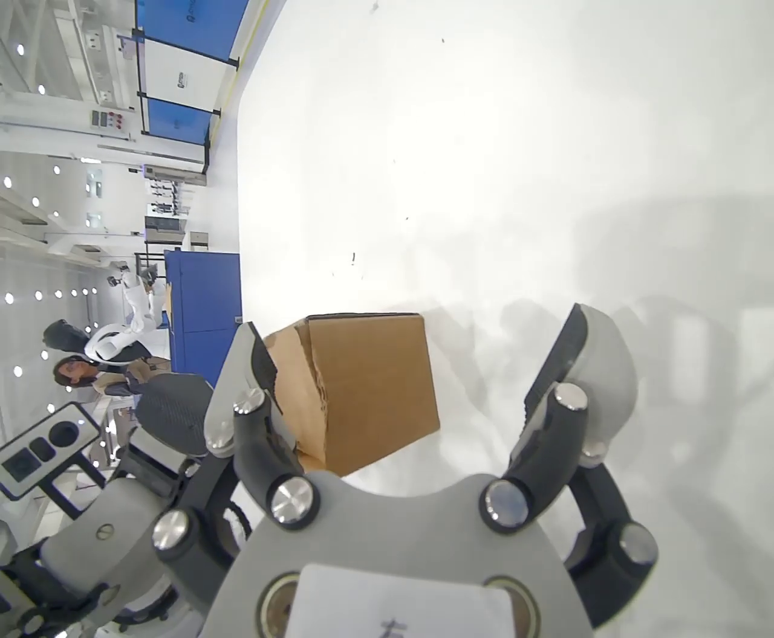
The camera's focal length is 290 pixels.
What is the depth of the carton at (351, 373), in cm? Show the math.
Actual size ≈ 8.0 cm
Edge pixels: (342, 313), (365, 466)
Apparent size = √((365 − 342)² + (466 − 313)²) = 155 px
Distance = focal length × actual size / apparent size = 290 × 8.0 / 155 = 15.0 cm
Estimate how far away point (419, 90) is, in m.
0.193
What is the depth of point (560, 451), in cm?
6.7
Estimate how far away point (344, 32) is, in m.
0.264
